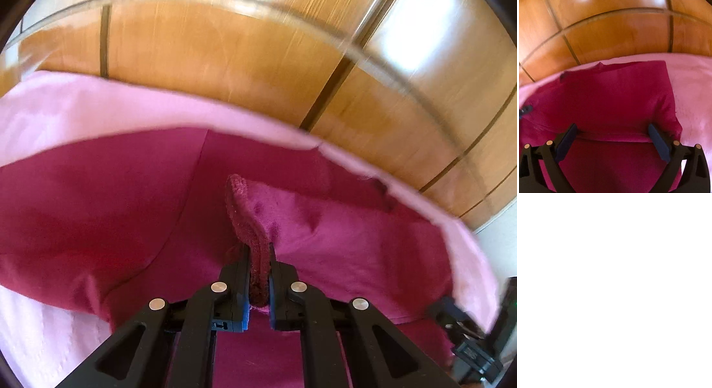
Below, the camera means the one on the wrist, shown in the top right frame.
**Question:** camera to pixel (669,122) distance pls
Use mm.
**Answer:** Approximately 108 mm.

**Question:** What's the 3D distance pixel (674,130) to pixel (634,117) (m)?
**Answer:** ~0.063 m

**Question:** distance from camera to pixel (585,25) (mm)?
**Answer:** It's 229 mm away.

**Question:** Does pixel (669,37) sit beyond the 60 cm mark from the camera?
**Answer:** No

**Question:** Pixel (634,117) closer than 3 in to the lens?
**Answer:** No

